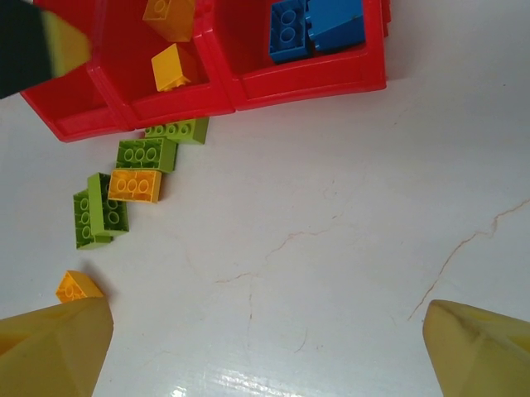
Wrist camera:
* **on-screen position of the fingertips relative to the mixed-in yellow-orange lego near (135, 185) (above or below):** below
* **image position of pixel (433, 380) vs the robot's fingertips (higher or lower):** lower
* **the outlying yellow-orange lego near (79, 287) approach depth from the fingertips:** 18.9cm
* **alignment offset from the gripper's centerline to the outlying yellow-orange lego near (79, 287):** left: 19.6cm, down: 16.2cm
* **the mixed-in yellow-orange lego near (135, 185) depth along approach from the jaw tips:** 23.0cm
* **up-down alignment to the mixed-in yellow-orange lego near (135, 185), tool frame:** down: 6.4cm
